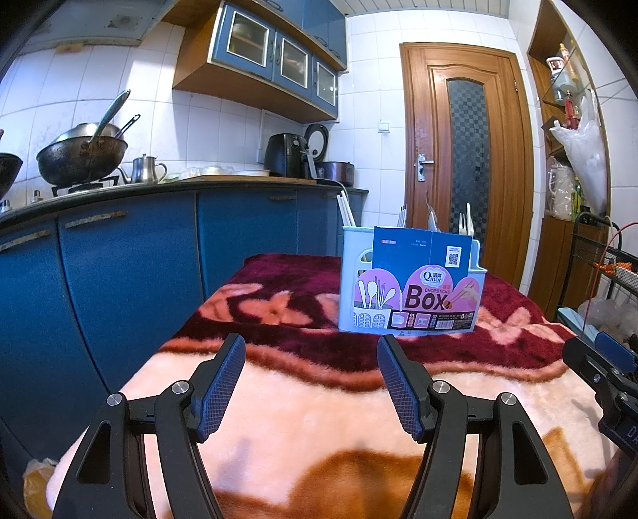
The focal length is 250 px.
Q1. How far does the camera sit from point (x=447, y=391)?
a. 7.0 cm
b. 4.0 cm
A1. a.

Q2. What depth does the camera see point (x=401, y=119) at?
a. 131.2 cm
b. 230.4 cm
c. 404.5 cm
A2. a.

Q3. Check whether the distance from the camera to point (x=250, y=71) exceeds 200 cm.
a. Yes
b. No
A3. b.

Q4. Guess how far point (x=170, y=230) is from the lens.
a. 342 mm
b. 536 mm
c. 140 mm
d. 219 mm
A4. b.

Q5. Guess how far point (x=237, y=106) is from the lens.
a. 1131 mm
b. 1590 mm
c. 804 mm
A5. a.

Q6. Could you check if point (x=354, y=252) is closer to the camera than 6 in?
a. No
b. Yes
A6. a.

